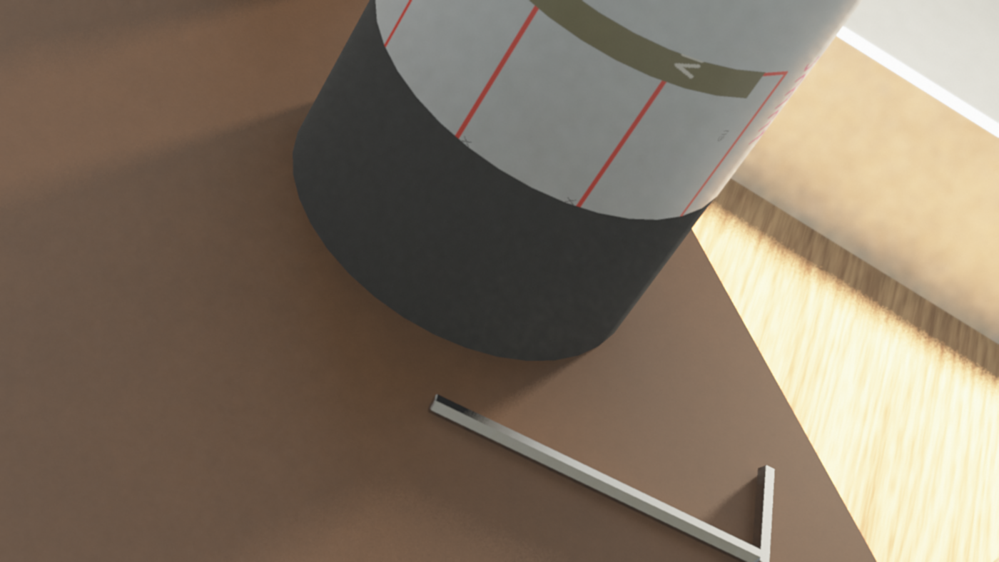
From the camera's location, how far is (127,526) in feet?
1.006

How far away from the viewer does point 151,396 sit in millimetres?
328

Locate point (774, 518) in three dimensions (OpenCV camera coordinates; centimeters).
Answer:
(5.3, 4.6, 38.0)

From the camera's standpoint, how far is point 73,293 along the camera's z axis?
33.5 cm

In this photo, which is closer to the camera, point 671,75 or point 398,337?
point 671,75

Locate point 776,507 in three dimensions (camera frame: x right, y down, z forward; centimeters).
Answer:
(5.4, 4.4, 38.3)

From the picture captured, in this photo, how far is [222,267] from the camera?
357mm

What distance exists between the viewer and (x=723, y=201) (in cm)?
162.6

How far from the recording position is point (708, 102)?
337 mm

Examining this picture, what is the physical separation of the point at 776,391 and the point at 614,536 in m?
0.068

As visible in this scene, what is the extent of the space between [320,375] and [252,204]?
4.2 cm

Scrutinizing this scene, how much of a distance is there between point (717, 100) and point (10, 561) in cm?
13.8

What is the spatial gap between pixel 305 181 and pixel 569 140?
0.063m

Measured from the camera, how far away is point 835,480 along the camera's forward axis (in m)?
1.439

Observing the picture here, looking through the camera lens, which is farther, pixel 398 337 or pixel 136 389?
pixel 398 337

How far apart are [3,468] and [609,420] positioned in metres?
0.122

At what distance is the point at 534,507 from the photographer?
0.352m

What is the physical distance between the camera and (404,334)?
36.7 cm

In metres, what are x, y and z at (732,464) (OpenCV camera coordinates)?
(0.045, 0.036, 0.386)

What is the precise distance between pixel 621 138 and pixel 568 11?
26mm

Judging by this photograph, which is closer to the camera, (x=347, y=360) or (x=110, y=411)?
(x=110, y=411)
